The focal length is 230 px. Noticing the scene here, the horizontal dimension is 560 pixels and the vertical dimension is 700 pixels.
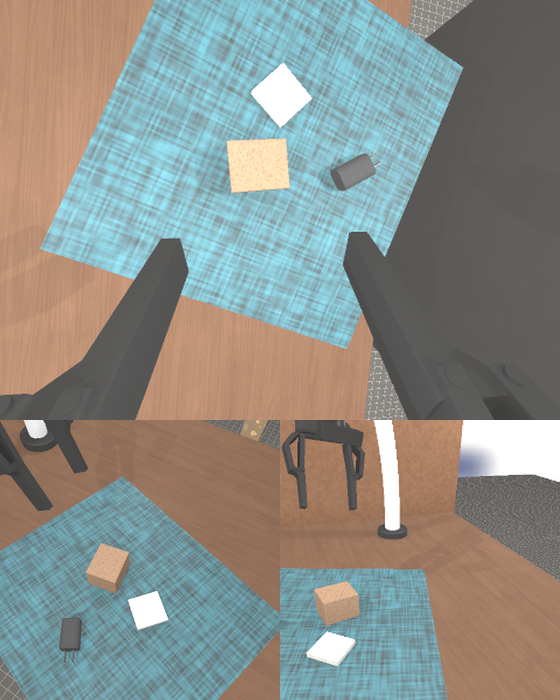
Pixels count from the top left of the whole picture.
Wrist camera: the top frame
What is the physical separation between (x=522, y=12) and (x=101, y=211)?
2.686ft

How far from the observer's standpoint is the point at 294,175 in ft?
0.998

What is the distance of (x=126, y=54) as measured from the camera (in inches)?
10.08

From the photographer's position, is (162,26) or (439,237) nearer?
(162,26)

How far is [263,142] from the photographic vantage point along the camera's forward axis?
24.6cm

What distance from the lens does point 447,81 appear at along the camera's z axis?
0.345m

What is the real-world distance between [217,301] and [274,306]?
0.075 m

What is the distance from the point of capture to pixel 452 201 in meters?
0.581

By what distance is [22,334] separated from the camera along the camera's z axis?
0.250 m

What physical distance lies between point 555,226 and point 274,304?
1.598 ft

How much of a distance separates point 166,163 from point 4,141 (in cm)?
15.7

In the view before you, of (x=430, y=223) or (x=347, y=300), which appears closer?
(x=347, y=300)

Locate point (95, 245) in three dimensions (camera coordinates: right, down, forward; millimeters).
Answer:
(-208, 41, 260)

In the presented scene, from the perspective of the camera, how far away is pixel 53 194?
0.249 m

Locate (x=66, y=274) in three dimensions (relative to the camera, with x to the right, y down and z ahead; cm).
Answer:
(-23.8, 7.2, 25.6)

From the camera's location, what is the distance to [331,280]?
324 millimetres
